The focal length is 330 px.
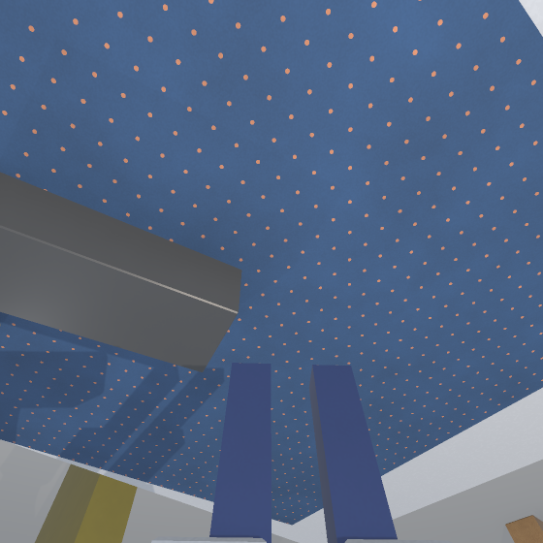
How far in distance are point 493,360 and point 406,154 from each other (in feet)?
0.501

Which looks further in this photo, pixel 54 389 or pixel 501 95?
pixel 54 389

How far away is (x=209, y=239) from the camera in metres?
0.157

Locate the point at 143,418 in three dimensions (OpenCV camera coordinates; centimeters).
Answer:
(-9.0, 10.3, 23.2)

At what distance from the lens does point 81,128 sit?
0.129 m

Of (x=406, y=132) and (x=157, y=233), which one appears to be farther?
(x=157, y=233)

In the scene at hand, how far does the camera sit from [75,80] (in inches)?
4.72

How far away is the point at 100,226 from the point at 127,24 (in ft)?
0.242

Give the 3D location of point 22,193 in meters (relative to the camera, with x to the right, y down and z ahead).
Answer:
(-0.099, -0.031, 0.132)

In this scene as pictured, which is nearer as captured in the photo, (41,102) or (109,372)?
(41,102)

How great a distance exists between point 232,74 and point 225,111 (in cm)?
1.3

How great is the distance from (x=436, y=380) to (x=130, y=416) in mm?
210

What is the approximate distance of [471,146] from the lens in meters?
0.137

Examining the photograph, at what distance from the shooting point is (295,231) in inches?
6.13

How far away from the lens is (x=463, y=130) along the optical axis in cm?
13.3

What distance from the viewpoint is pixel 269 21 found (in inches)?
4.42

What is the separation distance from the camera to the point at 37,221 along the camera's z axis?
0.124 meters
